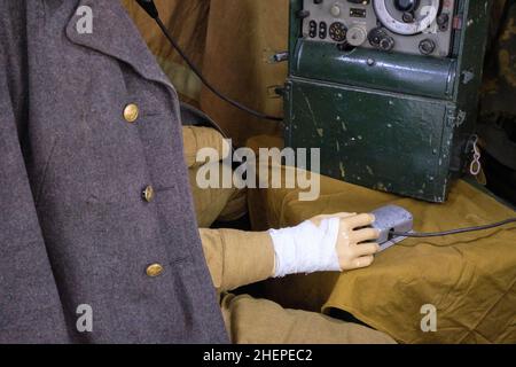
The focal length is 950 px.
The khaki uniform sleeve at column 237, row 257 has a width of 0.4 ft.
